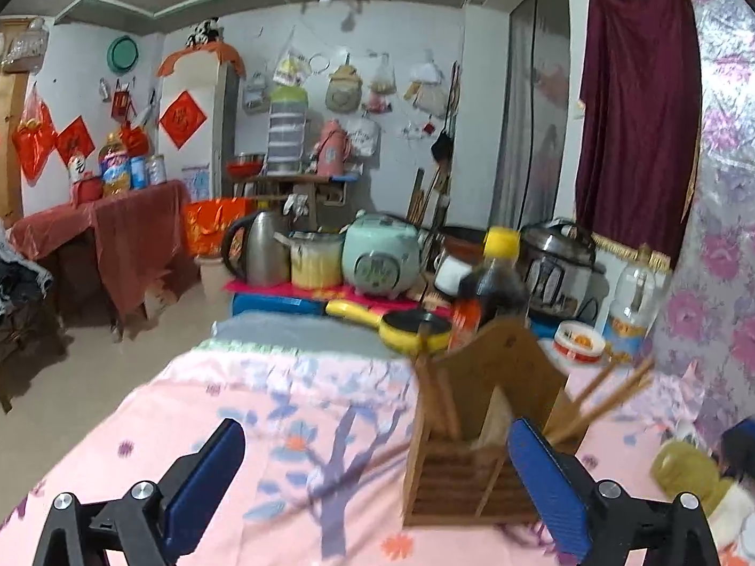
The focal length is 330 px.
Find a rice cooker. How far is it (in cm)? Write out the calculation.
Location: (380, 260)
Endpoints: (343, 249), (420, 261)
Size in pixels = √((420 - 343)² + (261 - 249)²) = 78 px
Actual size ≈ 21.1 cm
Depth = focal length × actual size / size in pixels = 330 × 21.1 / 78 = 89.3 cm
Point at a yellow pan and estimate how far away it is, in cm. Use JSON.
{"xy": [398, 325], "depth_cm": 66.0}
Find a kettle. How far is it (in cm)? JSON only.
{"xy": [264, 260], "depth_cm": 90.3}
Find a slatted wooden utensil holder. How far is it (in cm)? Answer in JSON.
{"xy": [457, 482], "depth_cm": 25.3}
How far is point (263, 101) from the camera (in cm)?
186.6
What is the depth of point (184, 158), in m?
1.79
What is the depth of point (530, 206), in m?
2.00
